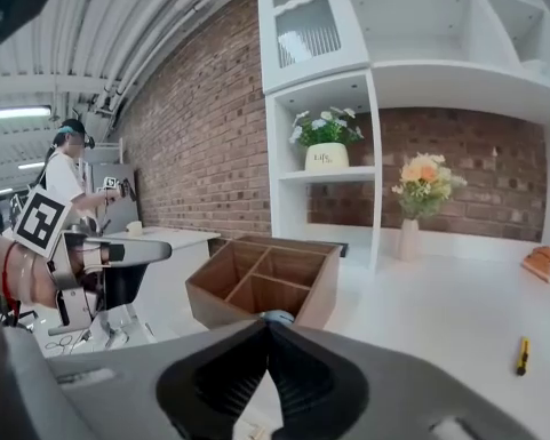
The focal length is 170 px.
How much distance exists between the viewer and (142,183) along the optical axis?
1709mm

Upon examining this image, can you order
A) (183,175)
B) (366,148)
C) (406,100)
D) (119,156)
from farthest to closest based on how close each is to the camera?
1. (119,156)
2. (183,175)
3. (366,148)
4. (406,100)

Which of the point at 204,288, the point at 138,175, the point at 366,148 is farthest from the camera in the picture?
the point at 138,175

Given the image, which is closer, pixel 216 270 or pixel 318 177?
pixel 216 270

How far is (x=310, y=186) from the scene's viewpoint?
2.466 ft

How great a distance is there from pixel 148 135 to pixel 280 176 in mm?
1891

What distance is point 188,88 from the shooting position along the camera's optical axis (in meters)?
1.091

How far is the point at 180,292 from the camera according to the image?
0.840 meters

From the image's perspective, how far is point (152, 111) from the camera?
1.420 meters

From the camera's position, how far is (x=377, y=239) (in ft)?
1.201

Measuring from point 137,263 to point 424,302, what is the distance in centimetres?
47.7

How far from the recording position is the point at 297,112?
535mm

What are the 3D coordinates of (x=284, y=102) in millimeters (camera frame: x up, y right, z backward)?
(360, 29, -475)

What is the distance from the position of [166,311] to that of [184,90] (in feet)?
5.194

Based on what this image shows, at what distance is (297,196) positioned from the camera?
595mm

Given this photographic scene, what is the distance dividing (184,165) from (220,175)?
41.8cm

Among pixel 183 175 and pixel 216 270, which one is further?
pixel 183 175

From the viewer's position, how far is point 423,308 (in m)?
0.239

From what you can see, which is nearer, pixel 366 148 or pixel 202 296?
pixel 202 296

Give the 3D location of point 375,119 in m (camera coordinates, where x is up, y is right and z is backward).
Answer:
(0.230, 0.227, -0.334)

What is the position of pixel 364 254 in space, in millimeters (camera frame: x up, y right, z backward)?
(-106, 285, -509)

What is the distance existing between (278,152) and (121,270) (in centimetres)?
45.6

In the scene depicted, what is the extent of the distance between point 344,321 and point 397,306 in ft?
0.377
